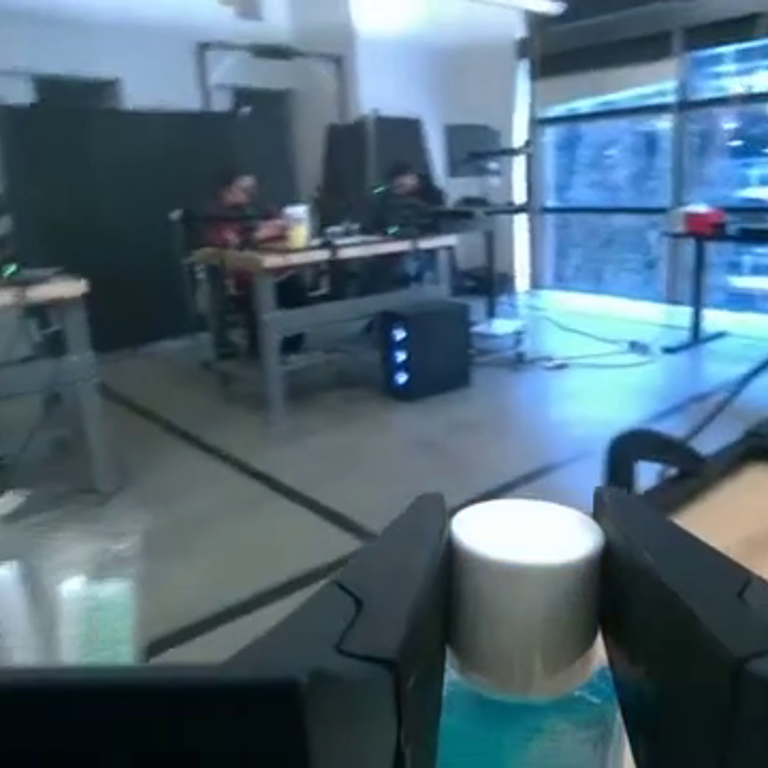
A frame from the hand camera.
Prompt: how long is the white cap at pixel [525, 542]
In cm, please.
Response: Somewhere around 2.6 centimetres.

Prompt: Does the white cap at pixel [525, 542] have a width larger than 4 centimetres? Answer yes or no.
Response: no

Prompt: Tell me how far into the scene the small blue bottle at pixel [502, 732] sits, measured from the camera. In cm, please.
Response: Estimated at 9.6 centimetres.

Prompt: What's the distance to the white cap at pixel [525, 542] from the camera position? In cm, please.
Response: Maybe 9.1 centimetres.

